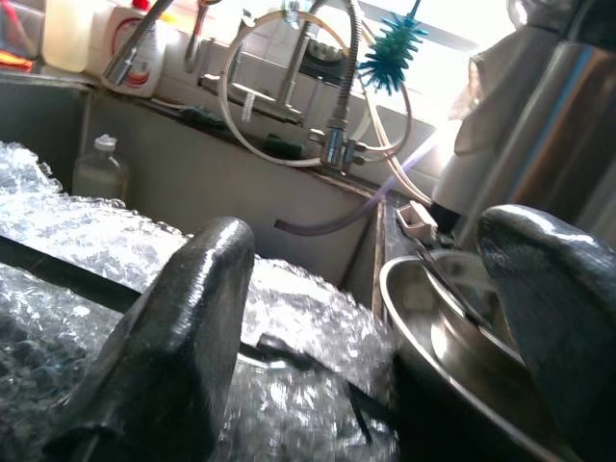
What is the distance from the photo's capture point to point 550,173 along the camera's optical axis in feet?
1.212

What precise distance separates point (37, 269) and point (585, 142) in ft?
1.428

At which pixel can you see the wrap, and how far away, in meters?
(106, 245), 0.178 meters

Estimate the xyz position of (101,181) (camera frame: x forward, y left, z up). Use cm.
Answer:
(62.0, 33.3, 7.3)

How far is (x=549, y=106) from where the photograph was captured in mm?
368

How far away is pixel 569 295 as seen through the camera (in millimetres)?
68

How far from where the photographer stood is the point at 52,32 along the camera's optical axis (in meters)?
0.650

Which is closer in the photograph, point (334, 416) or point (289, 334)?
point (334, 416)

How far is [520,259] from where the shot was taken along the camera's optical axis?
0.083m

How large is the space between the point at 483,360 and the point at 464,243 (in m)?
0.246

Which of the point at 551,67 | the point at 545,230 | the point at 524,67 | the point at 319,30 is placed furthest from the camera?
the point at 319,30

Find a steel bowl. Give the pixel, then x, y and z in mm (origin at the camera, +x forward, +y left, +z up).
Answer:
(452, 337), at (196, -76, -57)

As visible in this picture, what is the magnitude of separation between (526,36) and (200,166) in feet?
1.638

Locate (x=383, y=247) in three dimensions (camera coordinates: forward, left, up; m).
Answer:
(0.388, -0.079, -0.022)

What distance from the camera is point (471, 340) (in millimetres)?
187

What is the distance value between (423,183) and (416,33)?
0.243 metres

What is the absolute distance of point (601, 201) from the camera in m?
0.367

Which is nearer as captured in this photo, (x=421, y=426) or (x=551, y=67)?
(x=421, y=426)

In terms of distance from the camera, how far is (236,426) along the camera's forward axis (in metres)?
0.127
